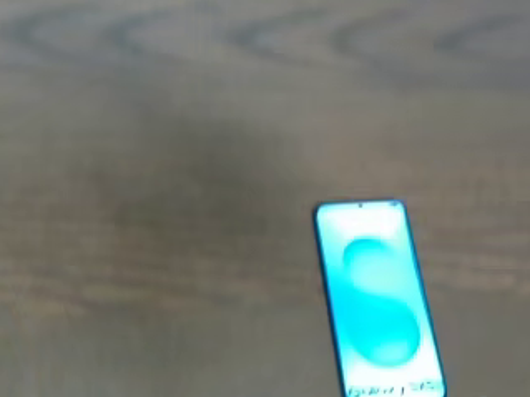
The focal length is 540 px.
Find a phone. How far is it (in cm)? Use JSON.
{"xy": [389, 361], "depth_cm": 38.5}
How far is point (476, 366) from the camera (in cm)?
39.9
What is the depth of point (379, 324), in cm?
39.4
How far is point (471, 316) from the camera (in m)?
0.41
